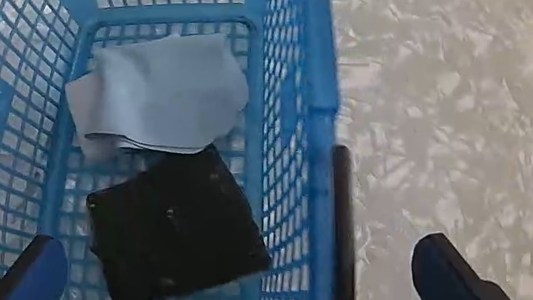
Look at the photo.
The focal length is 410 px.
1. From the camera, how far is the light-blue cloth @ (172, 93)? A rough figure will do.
23 cm
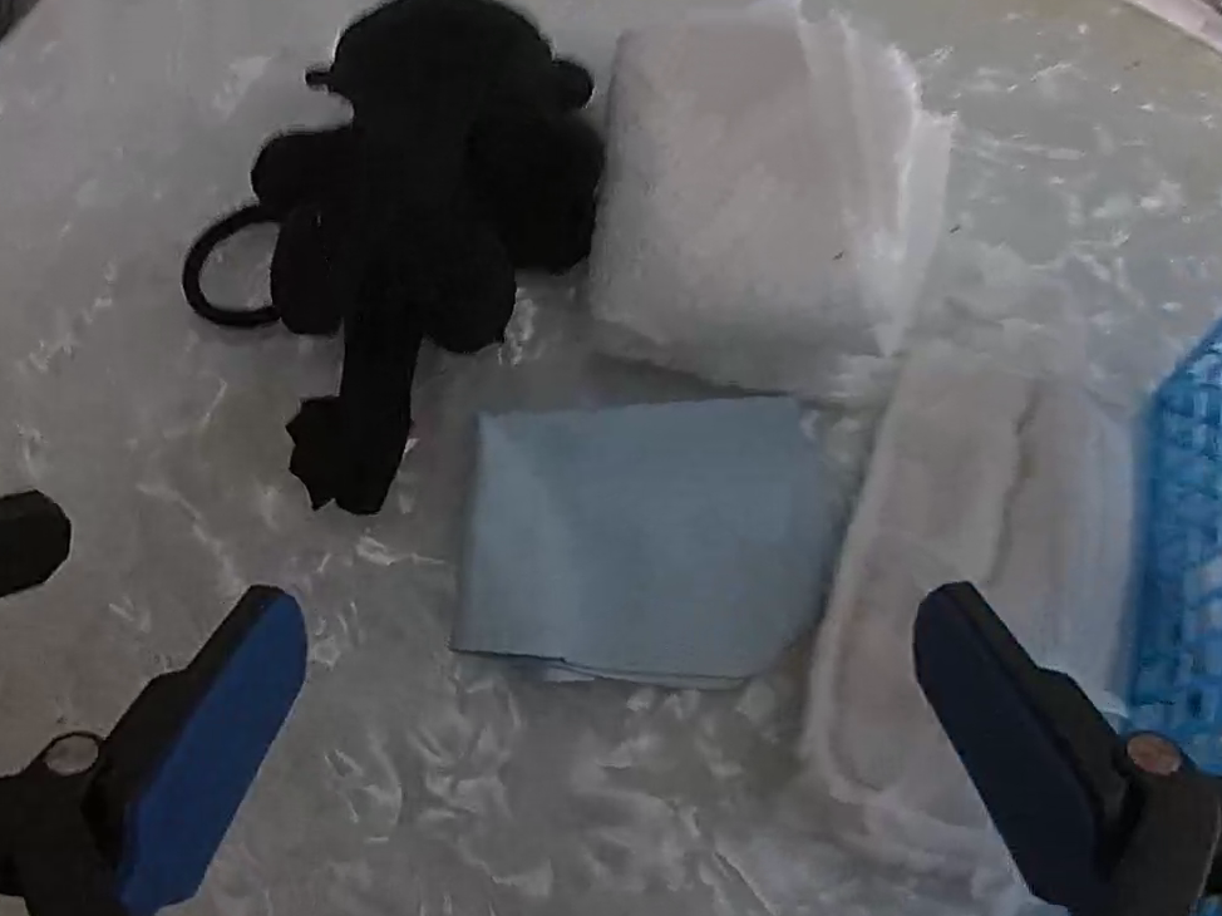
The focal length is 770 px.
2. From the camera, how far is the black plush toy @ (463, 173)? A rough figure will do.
19 cm
